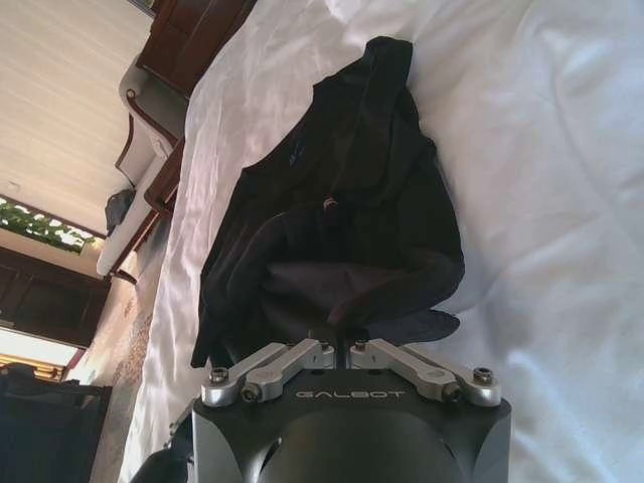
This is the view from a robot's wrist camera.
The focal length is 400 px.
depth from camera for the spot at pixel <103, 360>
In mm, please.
approx. 3669 mm
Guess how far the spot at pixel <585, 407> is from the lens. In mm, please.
approx. 207 mm
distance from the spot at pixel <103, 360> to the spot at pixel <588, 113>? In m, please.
approx. 4.215 m
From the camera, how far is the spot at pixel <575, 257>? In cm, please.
approx. 23.5 cm
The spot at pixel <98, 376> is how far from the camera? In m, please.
approx. 3.584 m
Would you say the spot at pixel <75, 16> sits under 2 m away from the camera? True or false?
false
